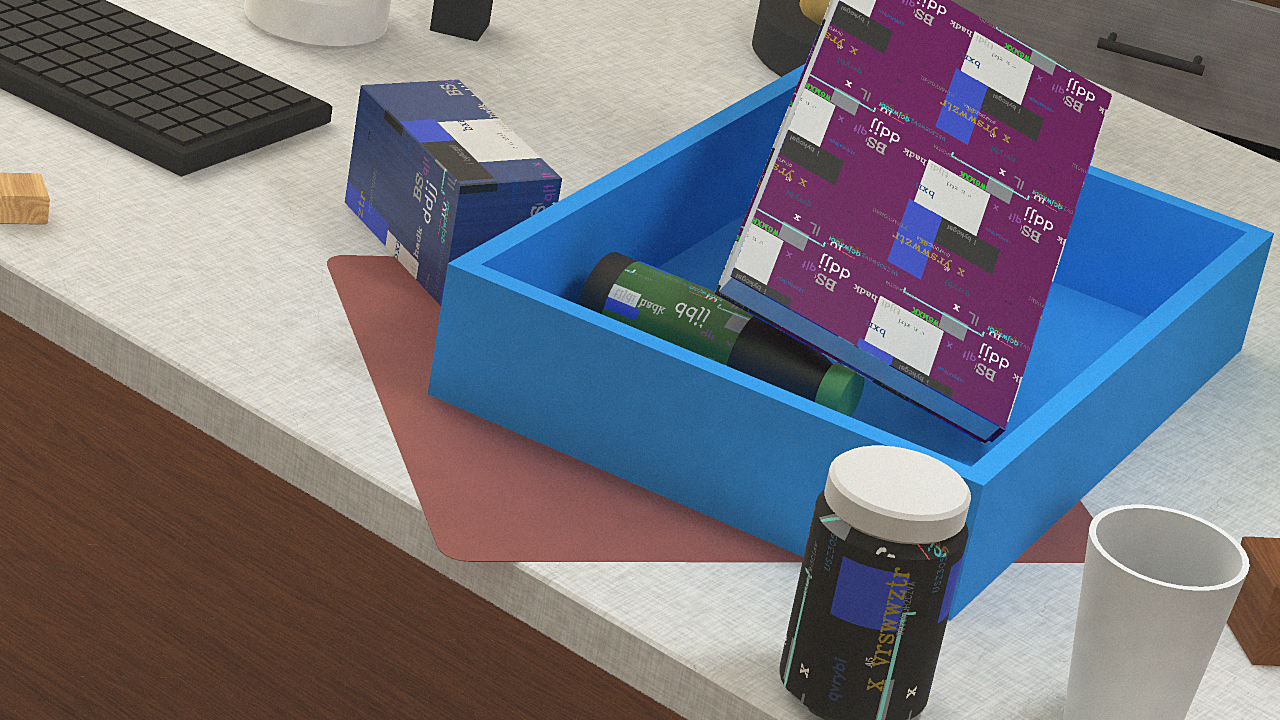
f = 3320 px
Q: Depth of point column 1276, row 169 from the viewer? In metres, please. Format: JSON
A: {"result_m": 2.16}
Q: How far away does the bottle at column 716, row 330 sit from the point where this was shot? In metres, please. Format: JSON
A: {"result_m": 1.71}
Q: What's the depth to the book at column 919, row 204? In metres, please. Format: JSON
A: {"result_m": 1.74}
